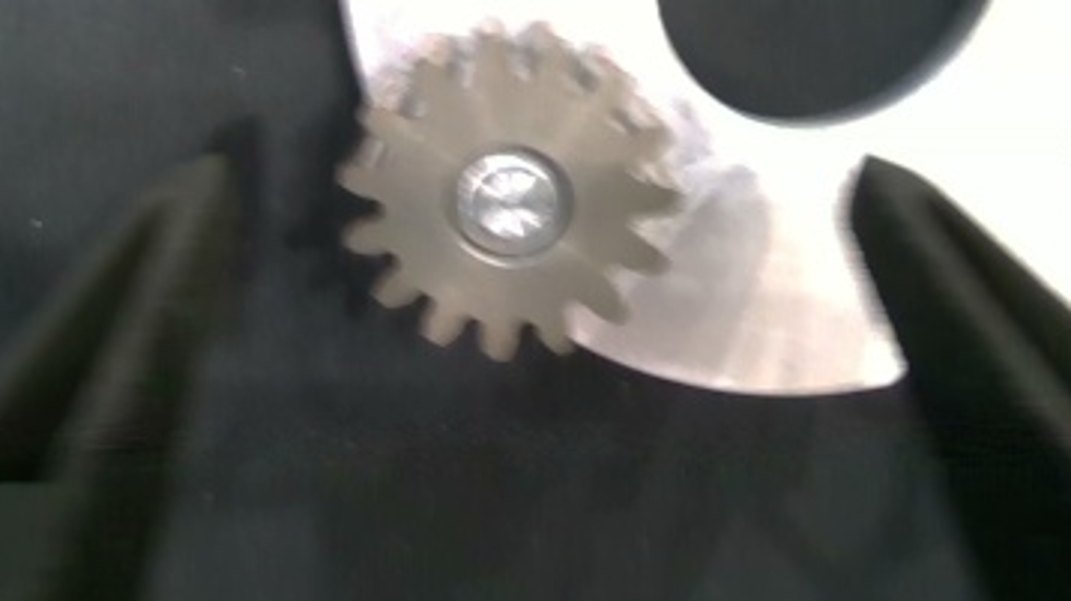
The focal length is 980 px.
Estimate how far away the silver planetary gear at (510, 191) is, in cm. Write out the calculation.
True size ≈ 3.8 cm
Opposite edges: (429, 304), (604, 61)
Size in the image = √((604 − 429)² + (304 − 61)²) = 299 px
Depth = focal length × true size / size in the image = 980 × 3.8 / 299 = 12.5 cm
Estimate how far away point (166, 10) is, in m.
0.149
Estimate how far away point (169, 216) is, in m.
0.117
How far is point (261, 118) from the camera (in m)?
0.153
